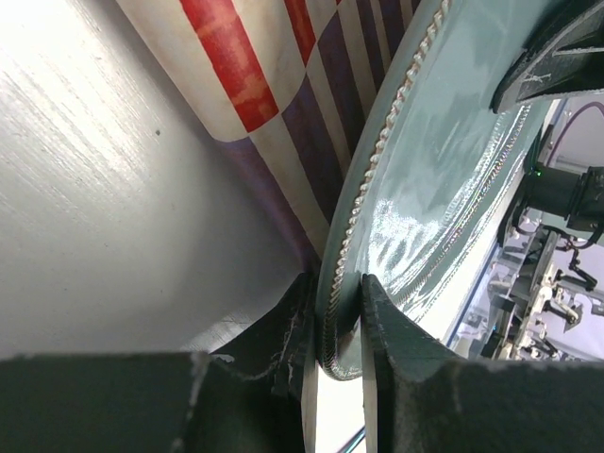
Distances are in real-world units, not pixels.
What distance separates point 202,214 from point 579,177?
1.879 feet

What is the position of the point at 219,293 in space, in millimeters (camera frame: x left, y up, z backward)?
(24, -21, -125)

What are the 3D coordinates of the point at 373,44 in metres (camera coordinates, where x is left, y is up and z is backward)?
(-0.024, 0.060, -0.137)

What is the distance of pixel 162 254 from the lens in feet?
0.343

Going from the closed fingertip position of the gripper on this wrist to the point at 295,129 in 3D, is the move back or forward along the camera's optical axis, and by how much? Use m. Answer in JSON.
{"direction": "back", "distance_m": 0.037}

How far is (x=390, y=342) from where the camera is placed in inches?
3.22

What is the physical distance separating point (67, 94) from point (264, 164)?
0.045 m

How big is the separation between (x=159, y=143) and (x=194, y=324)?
0.175 feet

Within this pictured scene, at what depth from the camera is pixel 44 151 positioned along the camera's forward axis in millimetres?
78

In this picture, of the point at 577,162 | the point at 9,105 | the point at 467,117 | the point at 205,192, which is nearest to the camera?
the point at 9,105

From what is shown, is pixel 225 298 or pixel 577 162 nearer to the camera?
pixel 225 298

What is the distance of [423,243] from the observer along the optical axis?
0.729ft

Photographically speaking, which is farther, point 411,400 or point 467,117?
point 467,117

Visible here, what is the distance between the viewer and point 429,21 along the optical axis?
0.297 ft

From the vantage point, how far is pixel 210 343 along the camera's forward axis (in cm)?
12.9

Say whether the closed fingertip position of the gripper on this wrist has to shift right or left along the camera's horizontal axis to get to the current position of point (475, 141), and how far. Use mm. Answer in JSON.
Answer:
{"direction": "right", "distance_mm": 80}

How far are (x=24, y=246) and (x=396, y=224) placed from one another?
0.461 ft

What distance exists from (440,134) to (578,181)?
0.450m

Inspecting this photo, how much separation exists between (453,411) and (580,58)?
223mm

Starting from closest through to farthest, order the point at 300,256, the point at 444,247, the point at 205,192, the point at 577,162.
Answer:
the point at 205,192, the point at 300,256, the point at 444,247, the point at 577,162

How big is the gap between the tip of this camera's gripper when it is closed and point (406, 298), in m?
0.094

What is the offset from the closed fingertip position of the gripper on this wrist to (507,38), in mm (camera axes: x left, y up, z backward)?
(-76, 108, -28)

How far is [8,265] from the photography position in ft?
0.260

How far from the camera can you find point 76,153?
0.082 m

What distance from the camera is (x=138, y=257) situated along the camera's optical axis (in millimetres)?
99

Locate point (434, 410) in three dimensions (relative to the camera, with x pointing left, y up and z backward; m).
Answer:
(-0.012, -0.017, -0.037)

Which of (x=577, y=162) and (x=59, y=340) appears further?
(x=577, y=162)
